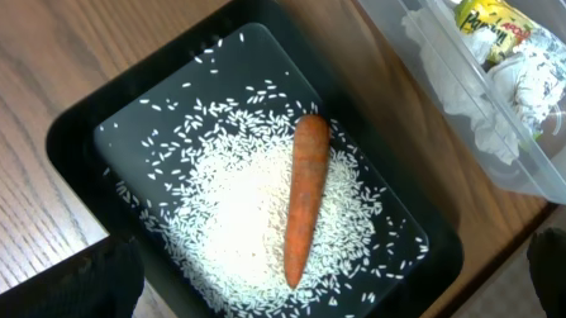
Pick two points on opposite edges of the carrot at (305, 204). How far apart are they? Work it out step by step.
Physical size: about 12.6 cm
Opposite edges: (299, 281), (314, 115)
Size in pixels = sqrt((314 - 299)^2 + (281 - 115)^2) = 167 px
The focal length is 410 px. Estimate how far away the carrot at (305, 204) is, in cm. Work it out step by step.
Depth = focal length * physical size / size in pixels = 410 * 12.6 / 167 = 30.9 cm
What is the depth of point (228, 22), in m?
0.319
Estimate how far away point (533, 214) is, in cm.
38.5
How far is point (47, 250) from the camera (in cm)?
28.8
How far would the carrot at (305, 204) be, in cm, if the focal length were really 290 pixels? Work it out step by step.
Depth = focal length * physical size / size in pixels = 290 * 12.6 / 167 = 21.9 cm
